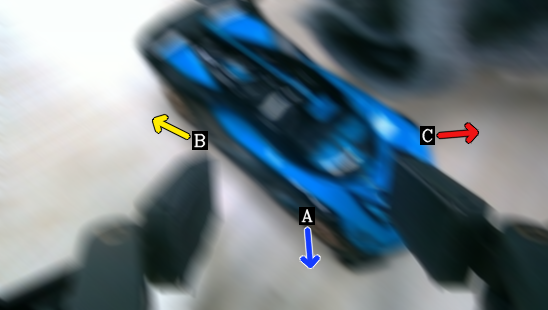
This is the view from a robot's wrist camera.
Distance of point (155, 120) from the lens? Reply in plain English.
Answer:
About 14.4cm.
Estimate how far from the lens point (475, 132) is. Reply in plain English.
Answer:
About 16.4cm from the camera.
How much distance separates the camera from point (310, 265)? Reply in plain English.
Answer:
11.8cm.
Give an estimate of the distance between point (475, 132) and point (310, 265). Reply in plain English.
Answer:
Close to 12.9cm.
